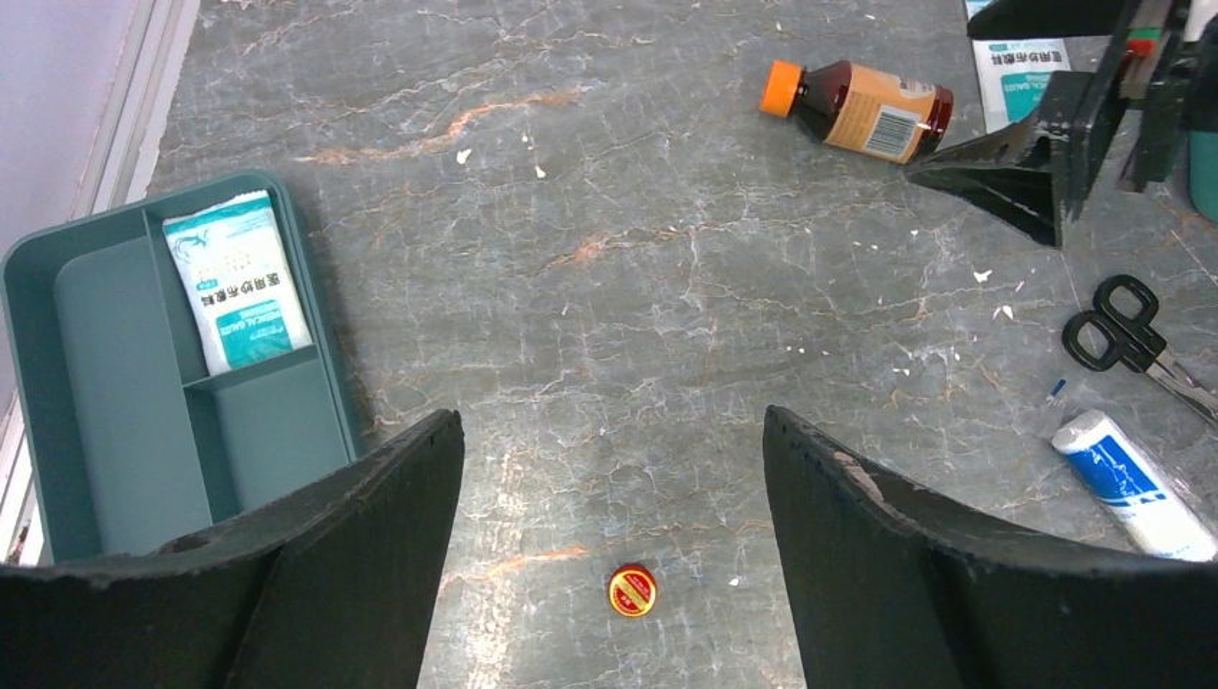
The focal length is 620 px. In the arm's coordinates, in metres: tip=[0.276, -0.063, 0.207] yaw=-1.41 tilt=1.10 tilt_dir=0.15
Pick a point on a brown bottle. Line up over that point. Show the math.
Brown bottle: pixel (869, 111)
Going straight down, the gripper lands at: (609, 458)
Error right in the picture ≈ 0.143 m
Error up in the picture ≈ 0.182 m
Picture right, in the arm's axes = (cos(yaw), sin(yaw)) = (cos(-1.41), sin(-1.41)) = (0.160, -0.987)
Picture up, in the arm's axes = (-sin(yaw), cos(yaw)) = (0.987, 0.160)
Move = error right × picture right + error up × picture up = 0.143 × (0.160, -0.987) + 0.182 × (0.987, 0.160) = (0.203, -0.112) m
New position = tip + move = (0.276, -0.063) + (0.203, -0.112) = (0.479, -0.175) m
Distance to move = √(0.203² + (-0.112)²) = 0.232 m
Lined up before moving (within 0.02 m)? 0.232 ≥ 0.02, so no
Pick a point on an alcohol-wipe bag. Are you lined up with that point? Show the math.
Alcohol-wipe bag: pixel (226, 247)
Going straight down, the gripper lands at: (609, 458)
Error right in the picture ≈ -0.217 m
Error up in the picture ≈ 0.119 m
Picture right, in the arm's axes = (cos(yaw), sin(yaw)) = (cos(-1.41), sin(-1.41)) = (0.160, -0.987)
Picture up, in the arm's axes = (-sin(yaw), cos(yaw)) = (0.987, 0.160)
Move = error right × picture right + error up × picture up = -0.217 × (0.160, -0.987) + 0.119 × (0.987, 0.160) = (0.083, 0.233) m
New position = tip + move = (0.276, -0.063) + (0.083, 0.233) = (0.359, 0.170) m
Distance to move = √(0.083² + 0.233²) = 0.247 m
Lined up (within 0.02 m)? 0.247 ≥ 0.02, so no
